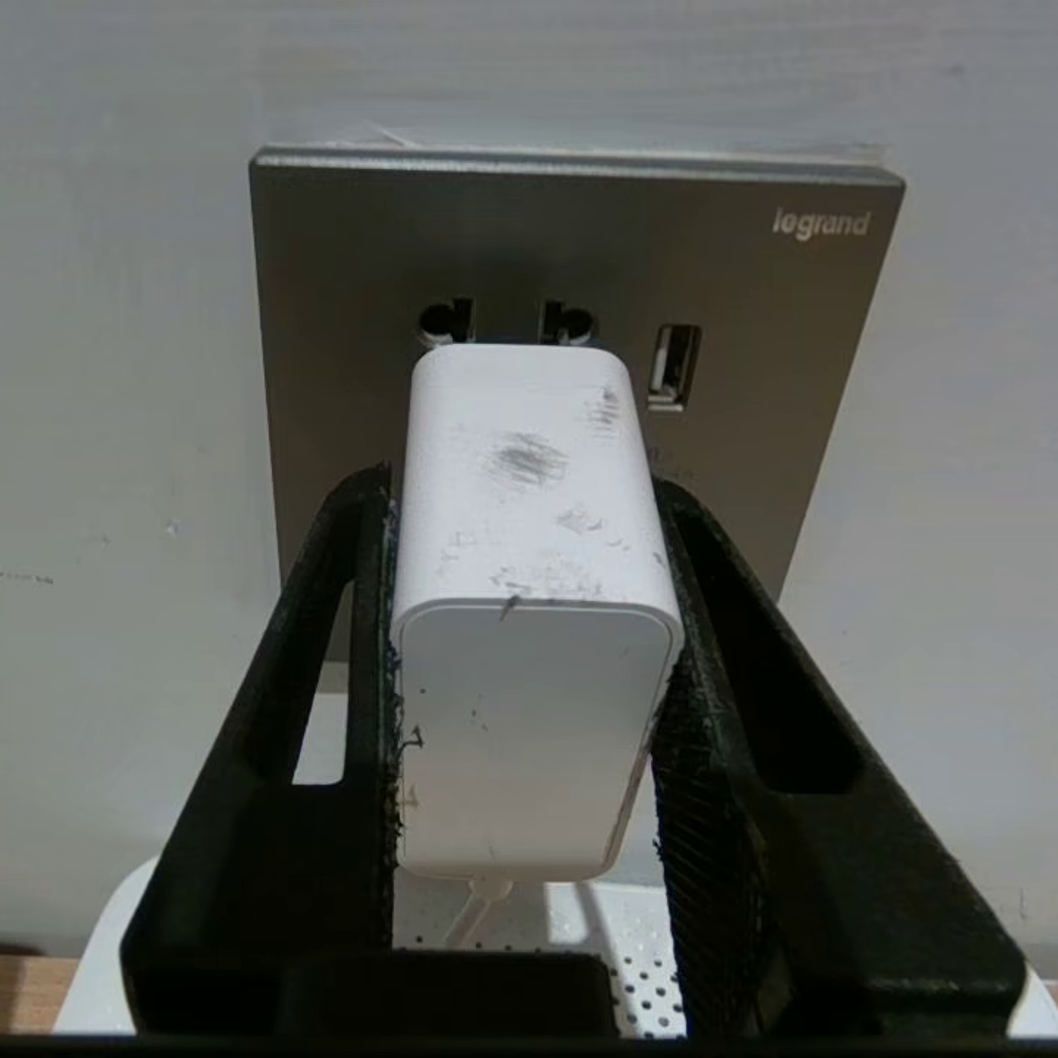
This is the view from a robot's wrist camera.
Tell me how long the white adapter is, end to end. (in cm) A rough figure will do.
Around 7 centimeters
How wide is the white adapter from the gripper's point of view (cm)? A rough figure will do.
Around 3 centimeters
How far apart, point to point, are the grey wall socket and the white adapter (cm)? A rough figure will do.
Around 7 centimeters
